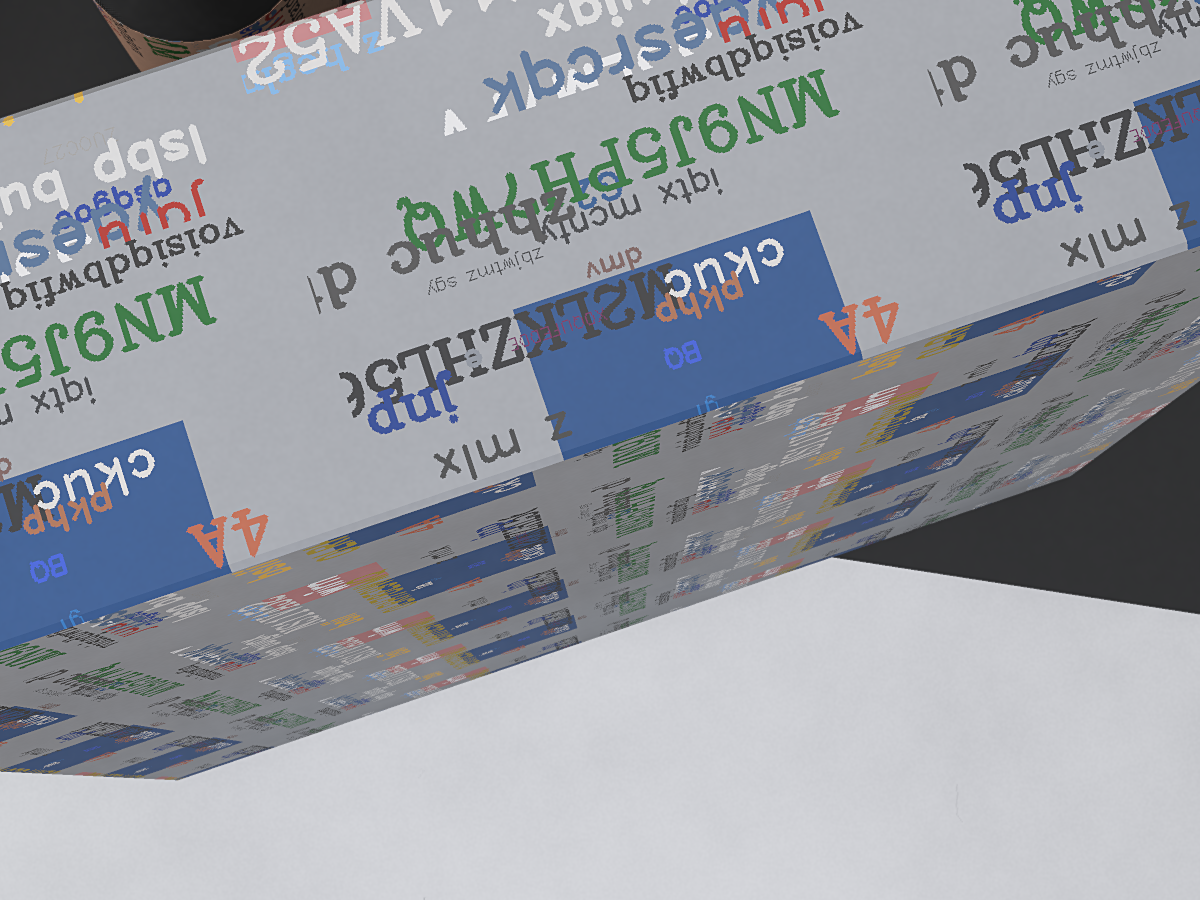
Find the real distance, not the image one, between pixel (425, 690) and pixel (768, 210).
263 mm.
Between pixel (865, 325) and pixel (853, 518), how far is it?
191 mm.
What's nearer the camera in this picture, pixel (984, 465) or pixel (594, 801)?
Pixel (984, 465).
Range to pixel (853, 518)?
436 mm.
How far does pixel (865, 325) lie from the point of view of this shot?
248 mm.
